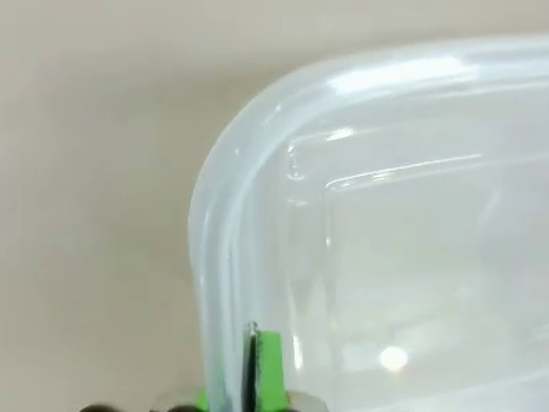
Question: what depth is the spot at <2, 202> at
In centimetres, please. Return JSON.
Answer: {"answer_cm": 26.7}

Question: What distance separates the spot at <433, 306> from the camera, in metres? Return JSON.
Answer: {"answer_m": 0.282}

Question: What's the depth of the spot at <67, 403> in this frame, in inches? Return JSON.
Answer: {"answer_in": 11.8}

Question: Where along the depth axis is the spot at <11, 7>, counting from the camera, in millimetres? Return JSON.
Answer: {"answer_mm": 242}

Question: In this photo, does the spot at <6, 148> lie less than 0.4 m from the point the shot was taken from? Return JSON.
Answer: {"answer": true}

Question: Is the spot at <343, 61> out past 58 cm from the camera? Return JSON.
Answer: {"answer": false}

